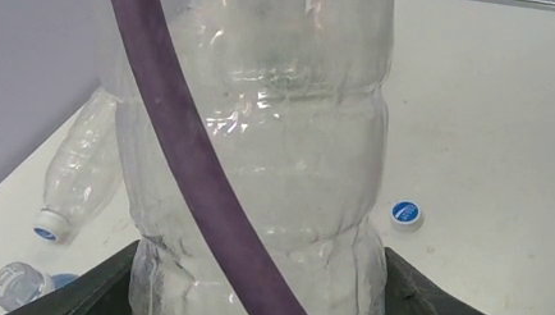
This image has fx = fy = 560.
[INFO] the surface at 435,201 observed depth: 54.6cm.
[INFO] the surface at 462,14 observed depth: 74.7cm.
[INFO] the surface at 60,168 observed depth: 62.2cm.
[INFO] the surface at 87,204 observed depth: 63.0cm.
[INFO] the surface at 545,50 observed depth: 66.5cm.
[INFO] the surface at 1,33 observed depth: 67.1cm.
